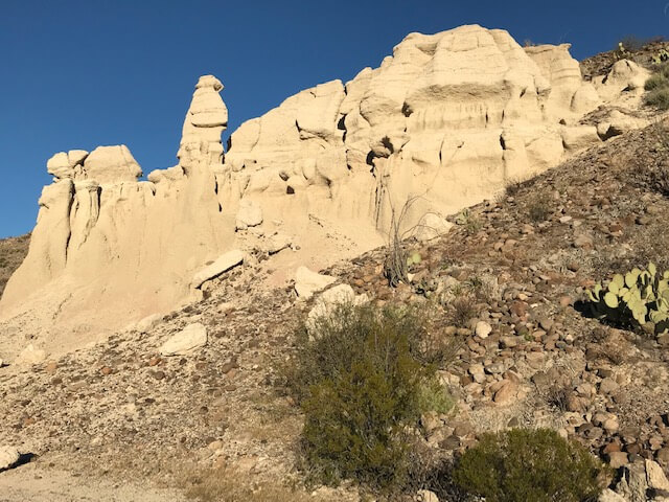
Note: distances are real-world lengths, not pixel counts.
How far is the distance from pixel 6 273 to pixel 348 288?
1731 centimetres

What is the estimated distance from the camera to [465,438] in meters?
6.25

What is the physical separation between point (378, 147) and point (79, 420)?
10537 mm

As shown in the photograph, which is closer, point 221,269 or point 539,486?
point 539,486

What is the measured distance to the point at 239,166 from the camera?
16562 mm

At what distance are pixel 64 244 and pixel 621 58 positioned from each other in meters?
21.9

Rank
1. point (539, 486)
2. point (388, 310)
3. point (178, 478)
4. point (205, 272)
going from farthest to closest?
point (205, 272)
point (388, 310)
point (178, 478)
point (539, 486)

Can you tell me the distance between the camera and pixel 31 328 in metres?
13.6

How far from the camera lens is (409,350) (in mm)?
7984

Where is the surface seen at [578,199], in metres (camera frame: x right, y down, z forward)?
(5.98, -1.27, 11.73)

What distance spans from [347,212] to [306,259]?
7.78 feet

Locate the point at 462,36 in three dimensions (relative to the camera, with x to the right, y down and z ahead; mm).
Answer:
(4264, -7153, 15945)

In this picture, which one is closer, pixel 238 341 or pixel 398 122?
pixel 238 341

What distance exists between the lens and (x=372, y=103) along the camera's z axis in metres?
15.3

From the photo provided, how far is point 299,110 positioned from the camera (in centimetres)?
1711

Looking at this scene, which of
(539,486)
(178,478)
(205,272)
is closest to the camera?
(539,486)

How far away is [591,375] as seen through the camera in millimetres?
6715

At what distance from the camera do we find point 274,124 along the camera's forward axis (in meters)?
17.5

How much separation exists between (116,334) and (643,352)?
11.6m

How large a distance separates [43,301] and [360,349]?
11.5 metres

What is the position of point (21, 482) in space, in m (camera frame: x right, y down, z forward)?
(-4.31, 3.18, 6.59)

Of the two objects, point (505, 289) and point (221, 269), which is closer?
point (505, 289)

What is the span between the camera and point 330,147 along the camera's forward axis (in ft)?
53.9
